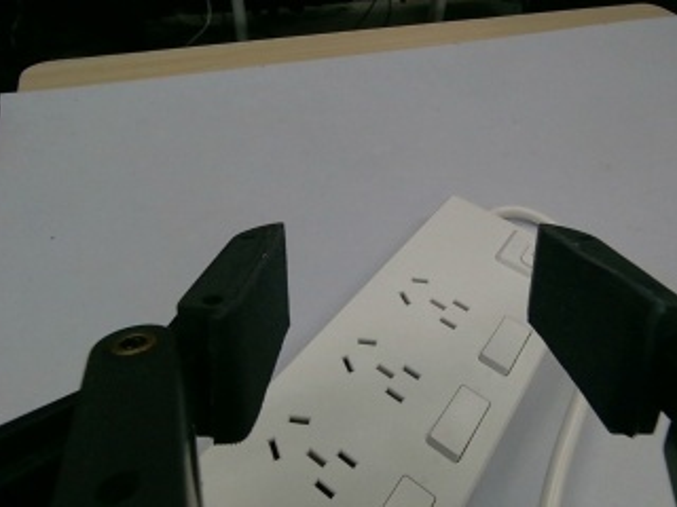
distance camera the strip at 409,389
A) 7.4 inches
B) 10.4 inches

A

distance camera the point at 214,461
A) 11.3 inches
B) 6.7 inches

B

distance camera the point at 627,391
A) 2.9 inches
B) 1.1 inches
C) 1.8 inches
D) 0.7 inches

A

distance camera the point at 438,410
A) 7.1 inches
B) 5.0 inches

A

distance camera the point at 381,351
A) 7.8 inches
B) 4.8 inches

A

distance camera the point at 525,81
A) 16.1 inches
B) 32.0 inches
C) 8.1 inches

A

